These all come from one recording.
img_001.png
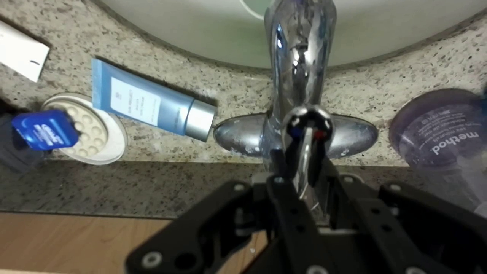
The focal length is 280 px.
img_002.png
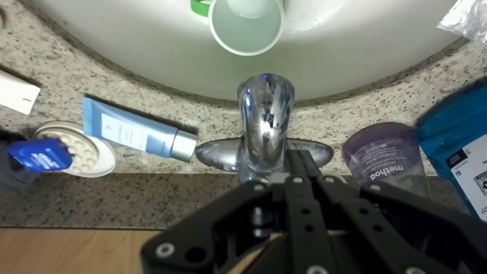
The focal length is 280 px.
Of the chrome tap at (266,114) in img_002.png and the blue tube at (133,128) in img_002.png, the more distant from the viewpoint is the blue tube.
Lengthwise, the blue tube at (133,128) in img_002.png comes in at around 119mm.
